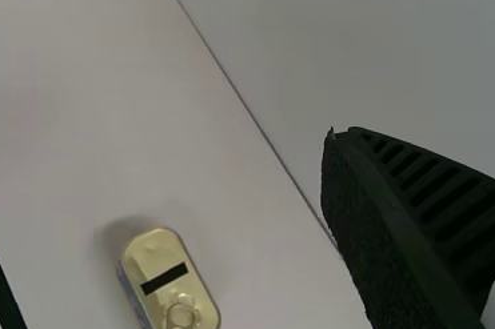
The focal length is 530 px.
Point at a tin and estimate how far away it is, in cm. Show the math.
Pixel: (168, 291)
Edges: (133, 308), (199, 275)
Apparent size = sqrt((199 - 133)^2 + (308 - 275)^2) = 74 px
Real size: about 6.1 cm
Distance from the camera = focal length * real size / apparent size = 530 * 6.1 / 74 = 43.7 cm
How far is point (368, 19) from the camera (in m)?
0.426
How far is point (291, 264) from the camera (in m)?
0.521
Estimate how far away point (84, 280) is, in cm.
46.5
